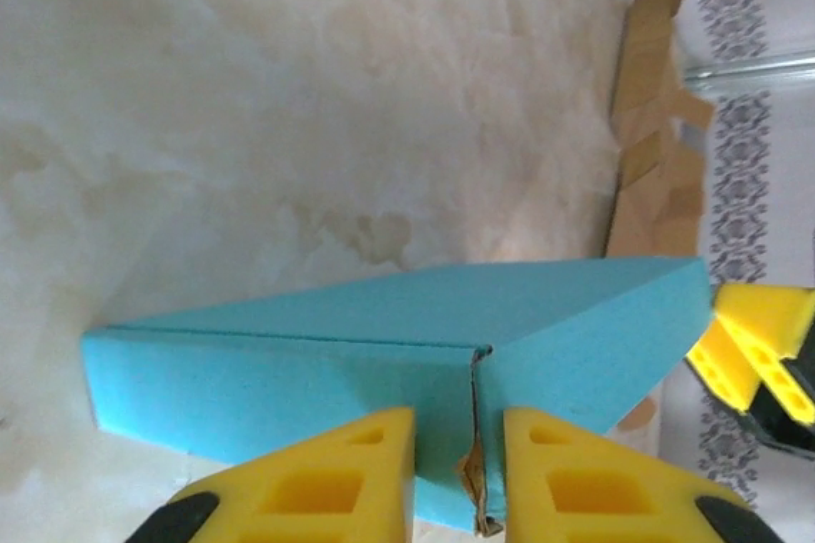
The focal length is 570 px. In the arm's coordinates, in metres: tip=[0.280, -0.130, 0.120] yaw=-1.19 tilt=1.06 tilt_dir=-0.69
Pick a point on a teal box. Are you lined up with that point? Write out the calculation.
Teal box: pixel (230, 383)
Going straight down, the gripper lands at: (343, 408)
Error right in the picture ≈ -0.002 m
Error up in the picture ≈ 0.001 m
Picture right, in the arm's axes = (cos(yaw), sin(yaw)) = (cos(-1.19), sin(-1.19)) = (0.372, -0.928)
Picture up, in the arm's axes = (-sin(yaw), cos(yaw)) = (0.928, 0.372)
Move = error right × picture right + error up × picture up = -0.002 × (0.372, -0.928) + 0.001 × (0.928, 0.372) = (0.000, 0.002) m
Goal = tip + move = (0.280, -0.130) + (0.000, 0.002) = (0.280, -0.128) m
Distance to move = √(0.000² + 0.002²) = 0.002 m
Lined up (within 0.02 m)? 0.002 < 0.02, so yes
